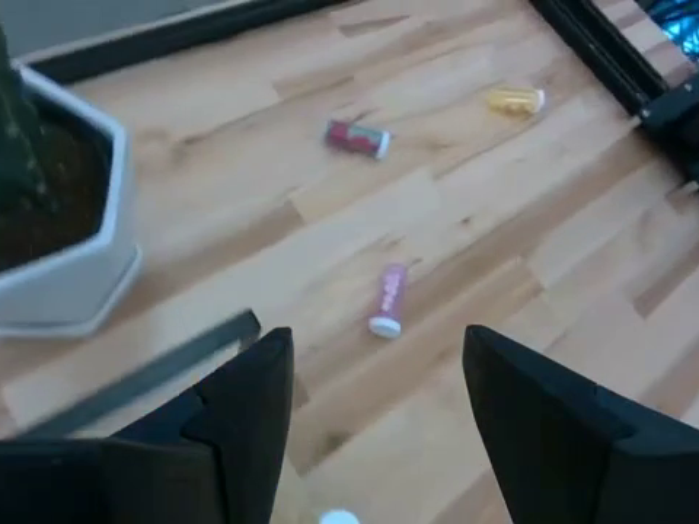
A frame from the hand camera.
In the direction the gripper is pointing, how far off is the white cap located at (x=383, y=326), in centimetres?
26.2cm from the fingertips.
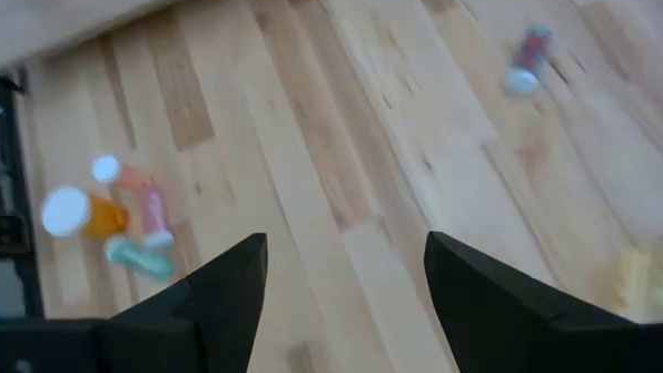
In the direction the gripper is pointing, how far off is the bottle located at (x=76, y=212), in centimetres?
19.3cm from the fingertips.
